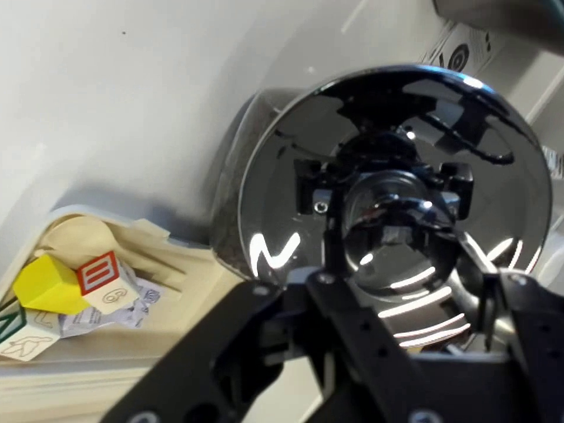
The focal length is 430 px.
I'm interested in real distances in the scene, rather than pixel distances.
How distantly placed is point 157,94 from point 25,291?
0.161 m

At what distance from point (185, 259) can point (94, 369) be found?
11.7 centimetres

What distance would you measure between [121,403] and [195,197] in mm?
309

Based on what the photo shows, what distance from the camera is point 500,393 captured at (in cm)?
8.2

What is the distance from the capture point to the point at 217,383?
3.53 inches

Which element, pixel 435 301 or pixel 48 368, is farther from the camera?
pixel 48 368

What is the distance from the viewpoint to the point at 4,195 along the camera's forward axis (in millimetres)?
283

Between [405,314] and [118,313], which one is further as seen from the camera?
[118,313]

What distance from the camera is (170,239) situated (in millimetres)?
345

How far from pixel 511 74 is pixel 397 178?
521 mm

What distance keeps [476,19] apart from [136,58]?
0.348 meters

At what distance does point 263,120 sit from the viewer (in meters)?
0.304

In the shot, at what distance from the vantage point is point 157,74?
30.2 cm

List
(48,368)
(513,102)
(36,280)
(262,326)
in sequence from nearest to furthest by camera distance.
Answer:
(262,326)
(36,280)
(48,368)
(513,102)

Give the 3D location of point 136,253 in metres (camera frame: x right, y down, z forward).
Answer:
(-0.117, 0.034, 0.359)

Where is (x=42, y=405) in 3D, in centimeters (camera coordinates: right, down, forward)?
(-20.7, 16.9, 39.3)

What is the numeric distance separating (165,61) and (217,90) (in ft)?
0.157

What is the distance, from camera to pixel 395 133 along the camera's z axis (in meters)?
0.178

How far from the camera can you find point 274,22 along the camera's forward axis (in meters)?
0.339

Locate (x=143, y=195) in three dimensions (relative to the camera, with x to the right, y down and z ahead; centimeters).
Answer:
(-10.8, -1.3, 34.8)

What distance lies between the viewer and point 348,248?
0.153 metres

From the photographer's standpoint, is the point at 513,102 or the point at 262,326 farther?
the point at 513,102

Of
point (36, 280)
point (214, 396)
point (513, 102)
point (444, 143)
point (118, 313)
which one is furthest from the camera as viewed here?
point (513, 102)
